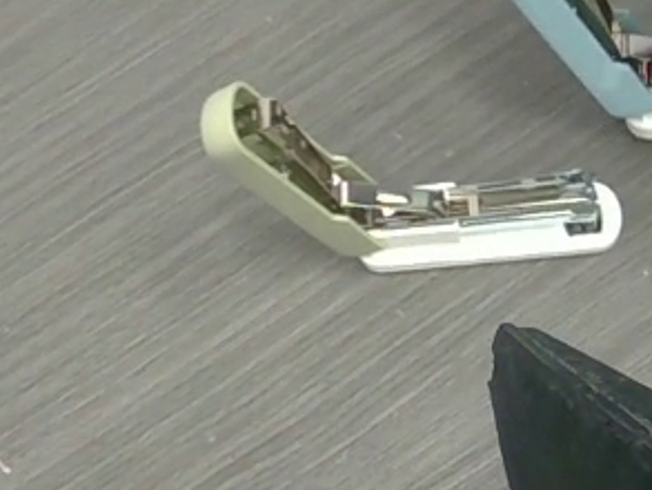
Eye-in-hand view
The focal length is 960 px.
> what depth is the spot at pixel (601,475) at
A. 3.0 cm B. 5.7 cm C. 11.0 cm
C.
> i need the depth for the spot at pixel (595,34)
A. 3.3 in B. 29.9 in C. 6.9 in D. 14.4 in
D.
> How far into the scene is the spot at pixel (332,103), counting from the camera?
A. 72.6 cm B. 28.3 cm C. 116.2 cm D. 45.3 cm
D.
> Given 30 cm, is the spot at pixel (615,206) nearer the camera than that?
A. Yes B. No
B.
